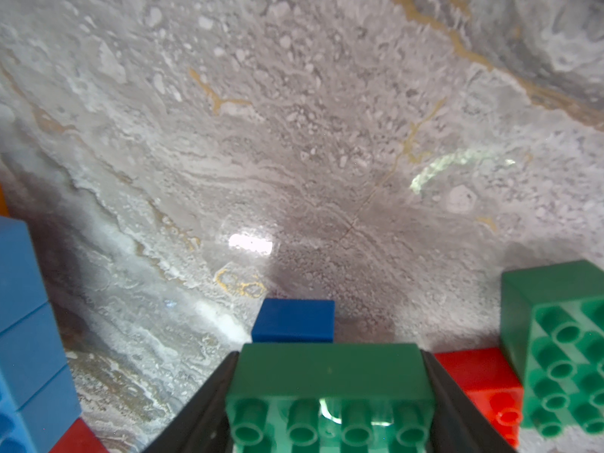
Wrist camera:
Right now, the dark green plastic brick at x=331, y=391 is 0.019 m from the gripper tips.
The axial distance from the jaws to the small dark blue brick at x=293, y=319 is 0.013 m.
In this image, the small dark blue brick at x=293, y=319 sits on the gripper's left.
